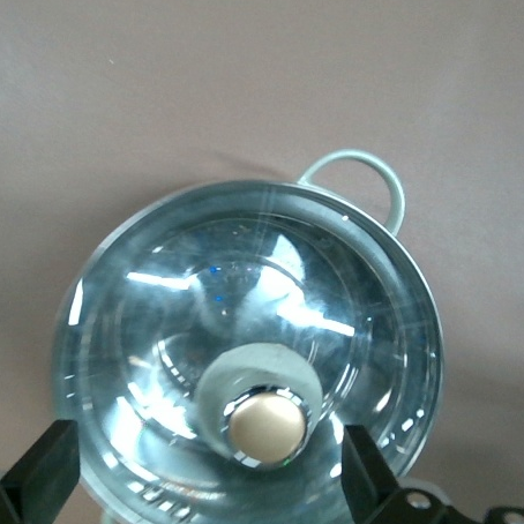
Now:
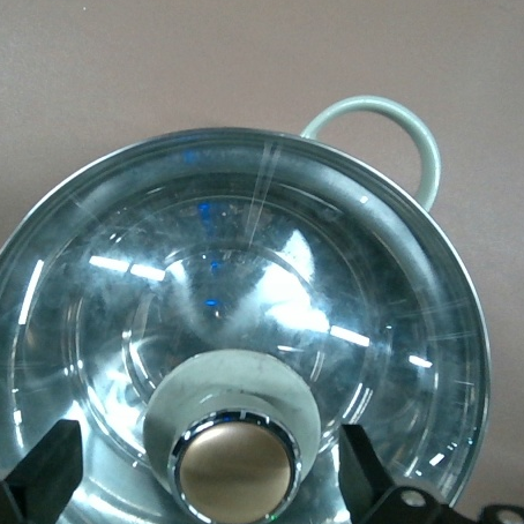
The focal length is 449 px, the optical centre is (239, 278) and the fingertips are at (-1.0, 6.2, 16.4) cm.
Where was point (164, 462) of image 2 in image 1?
[215, 426]
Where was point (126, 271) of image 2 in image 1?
[158, 284]
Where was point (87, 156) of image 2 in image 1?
[115, 184]
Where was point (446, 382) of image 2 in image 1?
[412, 361]
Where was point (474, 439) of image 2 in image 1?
[433, 406]
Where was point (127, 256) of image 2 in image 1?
[158, 272]
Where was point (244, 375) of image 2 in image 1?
[267, 361]
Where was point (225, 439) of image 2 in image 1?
[259, 405]
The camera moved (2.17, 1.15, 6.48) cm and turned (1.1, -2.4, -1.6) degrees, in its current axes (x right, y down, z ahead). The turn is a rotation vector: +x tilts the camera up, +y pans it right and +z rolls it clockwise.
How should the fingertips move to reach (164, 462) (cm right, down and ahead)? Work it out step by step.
Match in image 1: (215, 426)
Lens distortion: small
Without the rotation = (215, 426) rotated by (-1.1, 2.4, 1.6) degrees = (229, 435)
Disparity in x = 229 - 164 = 65 px
Pixels from centre = 229 - 239 = -10 px
Depth = (focal length × move right - pixels from centre × move ahead) / disparity = (449 × 2.17 - (-10) × 6.48) / 65 = (974.33 - (-64.8)) / 65 = 1039.13 / 65 = 16.0 cm
Right of the camera = (x - centre x) × depth / focal length = (164 - 239) × 16.0 / 449 = -2.7 cm
Down from the camera = (y - centre y) × depth / focal length = (462 - 278) × 16.0 / 449 = 6.6 cm
Offset = (right, down, depth) - fingertips = (-2.7, 6.6, 16.0) - (-1.0, 6.2, 16.4) = (-1.7, 0.4, -0.4) cm
Between the fingers? yes
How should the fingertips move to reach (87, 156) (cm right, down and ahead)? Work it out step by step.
Match in image 1: (115, 184)
Lens distortion: small
Without the rotation = (115, 184) rotated by (-1.1, 2.4, 1.6) degrees = (138, 191)
Disparity in x = 138 - 87 = 51 px
Pixels from centre = 138 - 239 = -101 px
Depth = (focal length × move right - pixels from centre × move ahead) / disparity = (449 × 2.17 - (-101) × 6.48) / 51 = (974.33 - (-654.48)) / 51 = 1628.81 / 51 = 31.9 cm
Right of the camera = (x - centre x) × depth / focal length = (87 - 239) × 31.9 / 449 = -10.8 cm
Down from the camera = (y - centre y) × depth / focal length = (156 - 278) × 31.9 / 449 = -8.7 cm
Offset = (right, down, depth) - fingertips = (-10.8, -8.7, 31.9) - (-1.0, 6.2, 16.4) = (-9.8, -14.9, 15.5) cm
Between the fingers? no
